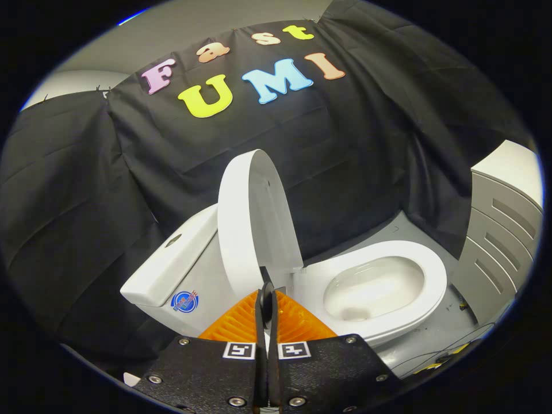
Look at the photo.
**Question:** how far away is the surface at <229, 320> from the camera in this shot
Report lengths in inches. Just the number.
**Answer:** 3.5

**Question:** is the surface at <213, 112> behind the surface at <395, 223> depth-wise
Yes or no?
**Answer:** No

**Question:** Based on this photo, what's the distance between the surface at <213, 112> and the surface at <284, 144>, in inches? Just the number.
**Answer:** 18.9

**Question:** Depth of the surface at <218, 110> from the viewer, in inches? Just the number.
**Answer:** 36.6

